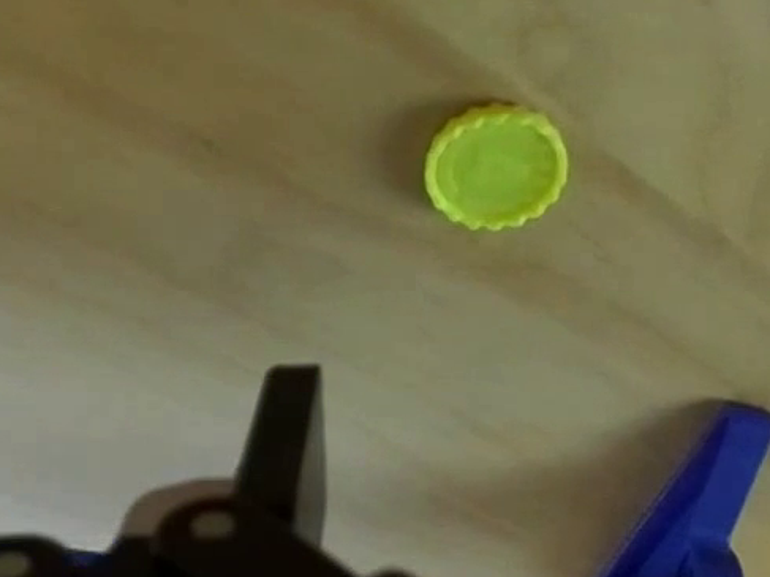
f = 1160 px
For my lab report, what is the width of the yellow disc?
1. 0.033 metres
2. 0.010 metres
3. 0.018 metres
4. 0.059 metres
1. 0.033 metres
What's the camera depth reading for the yellow disc?
1. 0.259 metres
2. 0.465 metres
1. 0.259 metres
